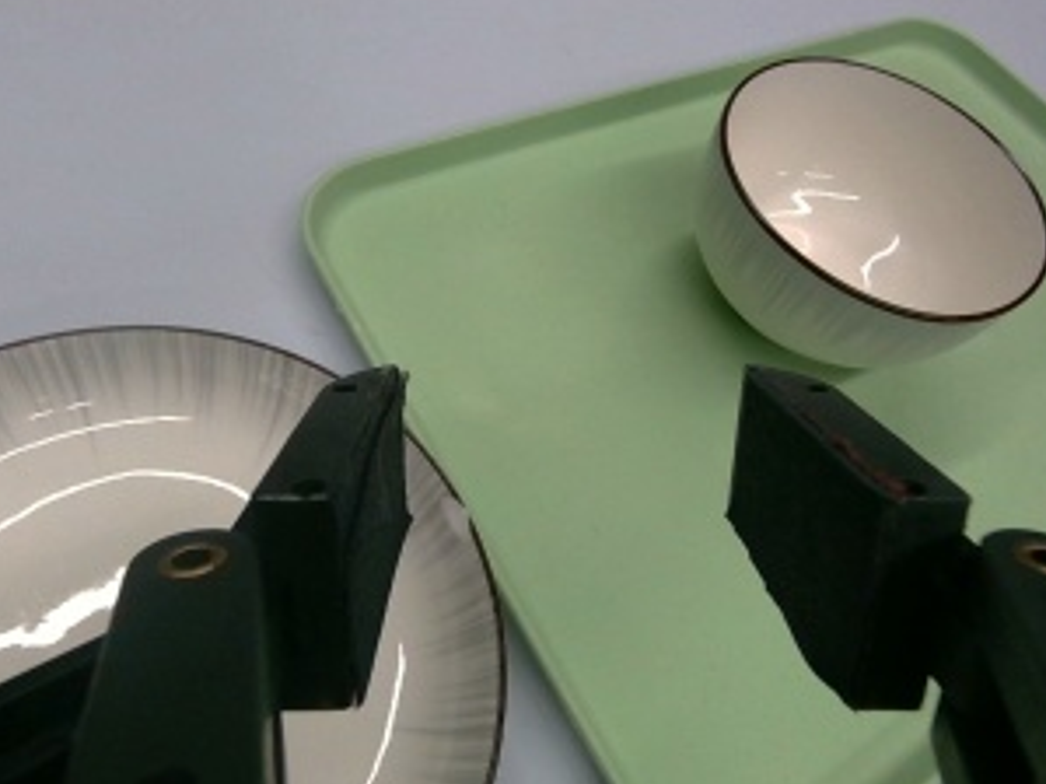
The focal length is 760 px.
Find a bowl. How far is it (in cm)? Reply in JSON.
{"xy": [876, 232], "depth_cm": 28.9}
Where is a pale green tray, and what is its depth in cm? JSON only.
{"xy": [498, 239], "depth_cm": 28.7}
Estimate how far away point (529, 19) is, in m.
0.363
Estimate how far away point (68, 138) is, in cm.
27.5
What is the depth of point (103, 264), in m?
0.251
